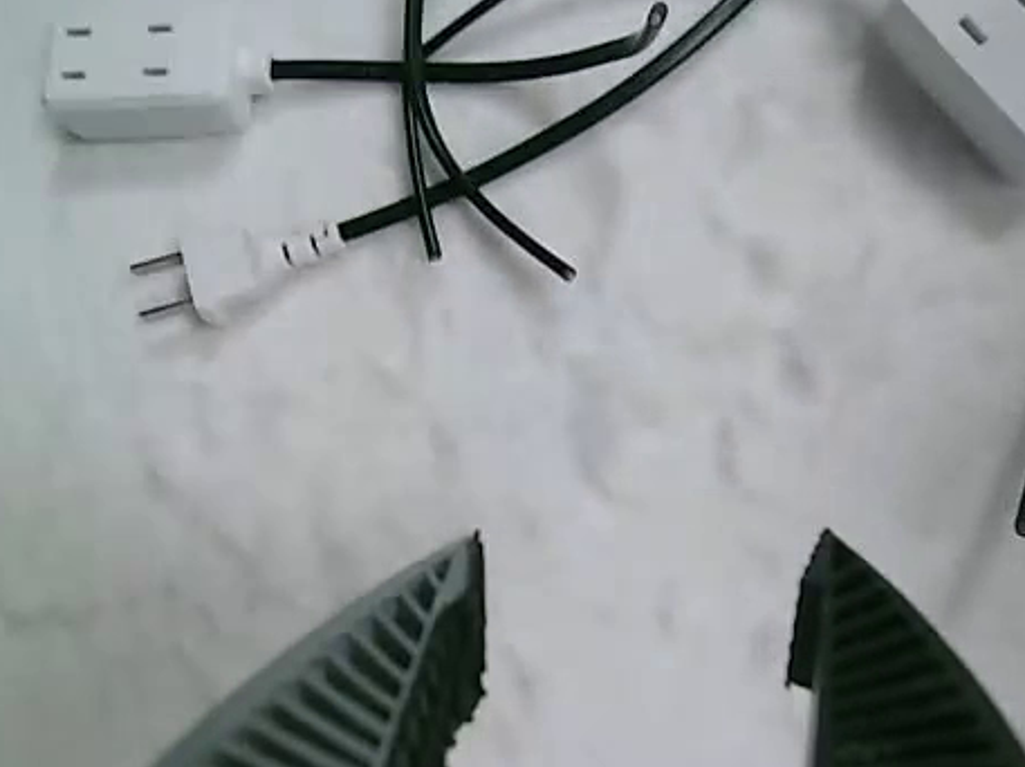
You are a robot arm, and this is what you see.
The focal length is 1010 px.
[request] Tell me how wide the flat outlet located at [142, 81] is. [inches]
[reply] About 1.1 in.
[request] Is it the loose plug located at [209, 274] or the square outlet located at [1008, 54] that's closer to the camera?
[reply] The square outlet.
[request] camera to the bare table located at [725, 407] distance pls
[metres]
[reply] About 0.228 m.
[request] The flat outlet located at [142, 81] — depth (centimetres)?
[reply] About 25.2 cm.
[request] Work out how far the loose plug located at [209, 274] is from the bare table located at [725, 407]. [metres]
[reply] About 0.128 m.
